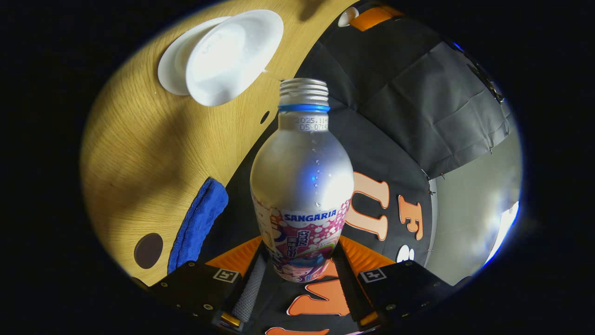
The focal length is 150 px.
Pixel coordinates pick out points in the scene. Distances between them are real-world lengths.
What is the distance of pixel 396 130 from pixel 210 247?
3.214 feet

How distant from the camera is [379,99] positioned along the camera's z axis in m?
0.595

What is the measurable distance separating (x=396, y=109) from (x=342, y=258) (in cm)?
83.7

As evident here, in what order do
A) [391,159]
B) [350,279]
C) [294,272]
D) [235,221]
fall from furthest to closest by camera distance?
[391,159]
[235,221]
[294,272]
[350,279]

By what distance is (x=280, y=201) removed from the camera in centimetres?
6.7

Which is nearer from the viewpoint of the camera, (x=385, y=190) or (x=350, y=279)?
(x=350, y=279)

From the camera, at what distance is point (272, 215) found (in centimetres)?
7.2

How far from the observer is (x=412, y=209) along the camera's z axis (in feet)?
2.123

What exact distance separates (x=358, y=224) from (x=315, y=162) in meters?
0.516

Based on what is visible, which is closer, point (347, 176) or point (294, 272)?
point (347, 176)

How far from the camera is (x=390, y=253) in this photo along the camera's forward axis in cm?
47.5

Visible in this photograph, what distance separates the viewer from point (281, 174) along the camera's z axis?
0.067 metres

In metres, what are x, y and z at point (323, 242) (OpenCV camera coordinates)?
(0.015, 0.051, 0.082)

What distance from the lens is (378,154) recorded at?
2.020 ft

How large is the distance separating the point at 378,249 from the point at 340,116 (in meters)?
0.662

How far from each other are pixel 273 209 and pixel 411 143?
938 millimetres

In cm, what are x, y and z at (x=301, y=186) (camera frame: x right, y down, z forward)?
(0.1, 0.8, 6.5)

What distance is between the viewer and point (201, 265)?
6.1 centimetres

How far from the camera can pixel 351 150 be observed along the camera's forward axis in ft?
1.910

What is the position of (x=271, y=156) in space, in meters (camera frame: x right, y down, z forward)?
(-0.014, -0.008, 0.072)

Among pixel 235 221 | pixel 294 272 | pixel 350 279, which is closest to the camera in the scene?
pixel 350 279

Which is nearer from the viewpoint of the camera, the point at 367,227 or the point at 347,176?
the point at 347,176

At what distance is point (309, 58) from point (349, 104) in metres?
0.377
